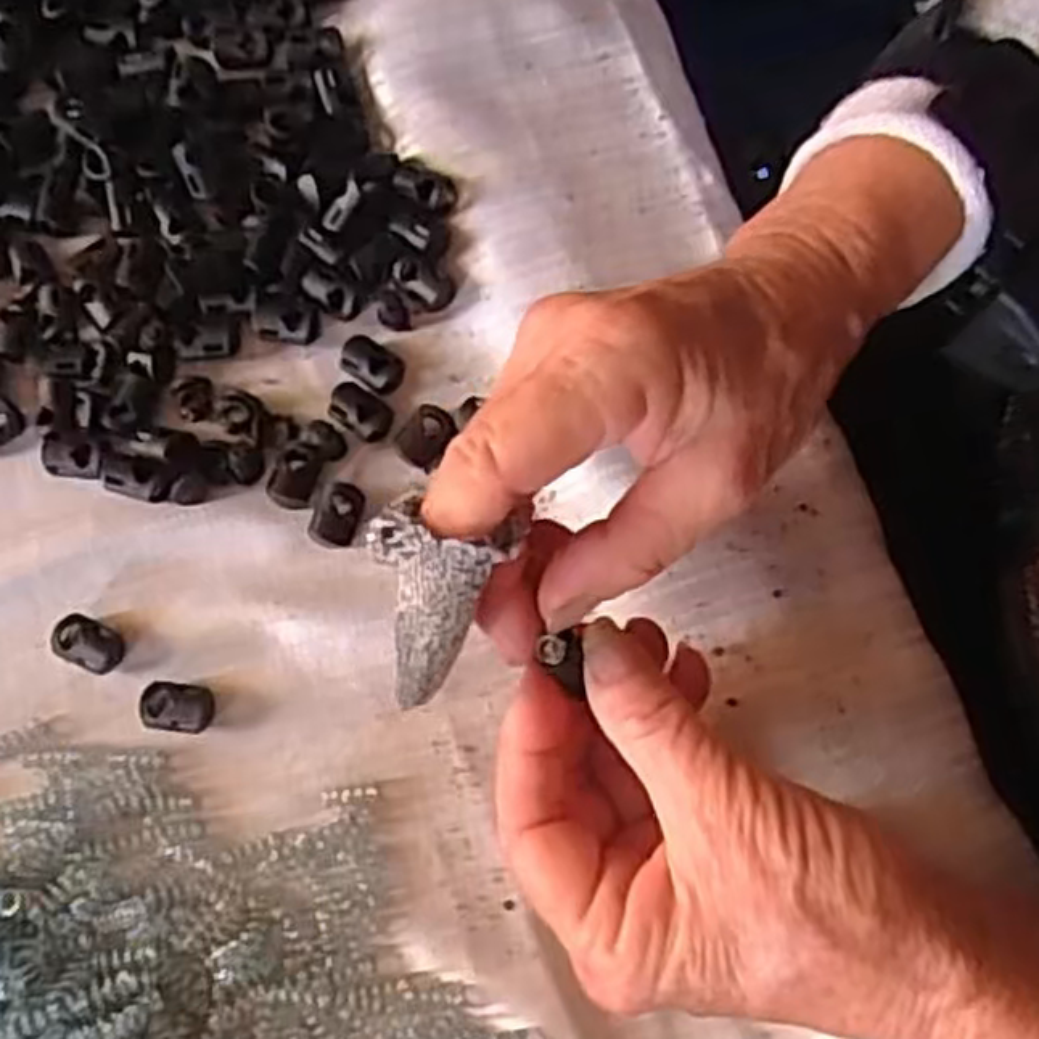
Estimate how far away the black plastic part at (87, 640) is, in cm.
33.6
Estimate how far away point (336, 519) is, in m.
0.34
